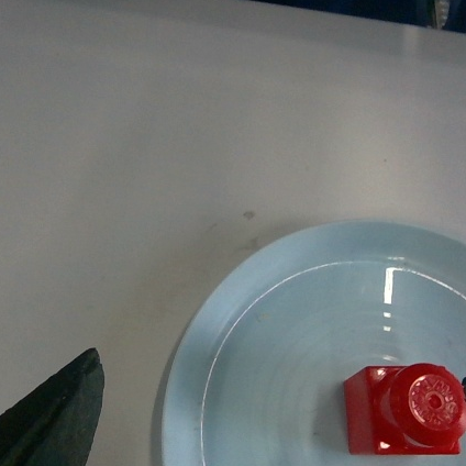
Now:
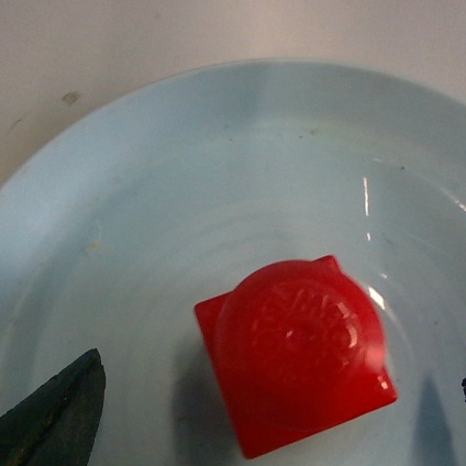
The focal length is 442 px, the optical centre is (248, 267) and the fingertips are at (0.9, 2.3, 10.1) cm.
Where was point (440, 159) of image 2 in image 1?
out of view
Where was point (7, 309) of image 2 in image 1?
[213, 350]
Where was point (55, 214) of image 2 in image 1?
[246, 294]
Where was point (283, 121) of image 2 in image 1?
[387, 255]
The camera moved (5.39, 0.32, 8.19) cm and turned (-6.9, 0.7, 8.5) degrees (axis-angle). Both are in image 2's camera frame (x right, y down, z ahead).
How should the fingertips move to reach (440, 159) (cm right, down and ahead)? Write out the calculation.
Match in image 1: out of view, so can't triangulate
Estimated depth ≈ 13.6 cm
Right of the camera = (x - centre x) * depth / focal length = (440 - 248) * 13.6 / 442 = 5.9 cm
Down from the camera = (y - centre y) * depth / focal length = (159 - 267) * 13.6 / 442 = -3.3 cm
From the fingertips = (right, down, depth) - fingertips = (5.9, -3.3, 13.6) - (0.9, 2.3, 10.1) = (5.0, -5.6, 3.5) cm
Would the fingertips close on that exact spot? no
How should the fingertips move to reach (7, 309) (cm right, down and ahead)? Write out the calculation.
Match in image 1: (213, 350)
Lens distortion: small
With the camera's turn undone = (213, 350) rotated by (6.9, -0.7, -8.5) degrees = (217, 301)
Disparity in x = 217 - 7 = 210 px
Pixels from centre = 217 - 248 = -31 px
Depth = (focal length * move right - pixels from centre * move ahead) / disparity = (442 * 5.39 - (-31) * 8.19) / 210 = (2382.38 - (-253.89)) / 210 = 2636.27 / 210 = 12.6 cm
Right of the camera = (x - centre x) * depth / focal length = (7 - 248) * 12.6 / 442 = -6.9 cm
Down from the camera = (y - centre y) * depth / focal length = (309 - 267) * 12.6 / 442 = 1.2 cm
From the fingertips = (right, down, depth) - fingertips = (-6.9, 1.2, 12.6) - (0.9, 2.3, 10.1) = (-7.8, -1.1, 2.5) cm
Would the fingertips close on that exact spot? no
